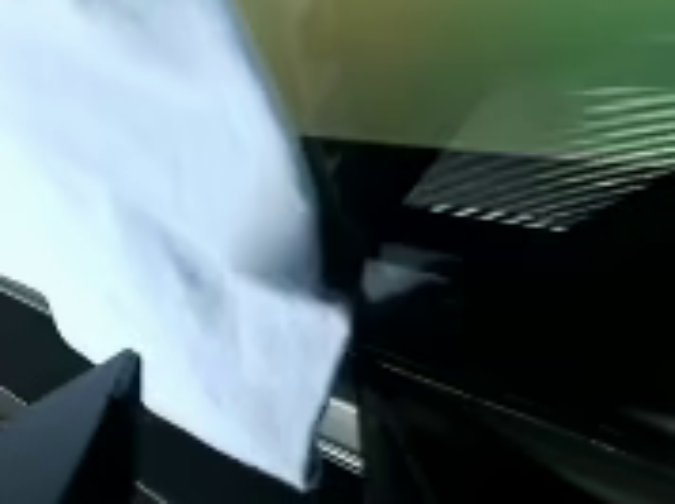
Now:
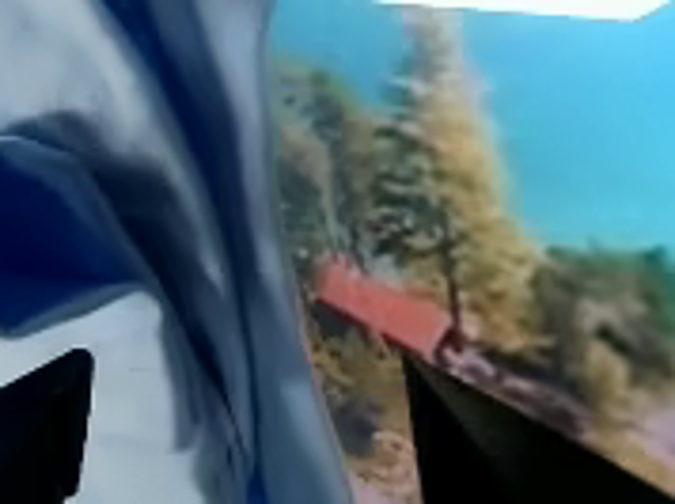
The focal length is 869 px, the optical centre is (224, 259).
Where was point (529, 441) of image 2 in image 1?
on the gripper
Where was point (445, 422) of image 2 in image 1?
on the gripper
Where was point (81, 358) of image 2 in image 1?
on the gripper
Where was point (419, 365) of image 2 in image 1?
on the gripper
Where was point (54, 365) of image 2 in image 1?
on the gripper
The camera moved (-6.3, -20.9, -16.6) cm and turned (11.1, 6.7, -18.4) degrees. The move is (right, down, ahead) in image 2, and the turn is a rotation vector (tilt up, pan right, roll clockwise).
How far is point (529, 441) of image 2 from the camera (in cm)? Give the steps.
Match in image 1: it moves with the camera, so can't triangulate
Estimated depth: about 12.4 cm
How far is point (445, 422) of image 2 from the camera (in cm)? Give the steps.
Match in image 1: it moves with the camera, so can't triangulate
Estimated depth: about 13.9 cm
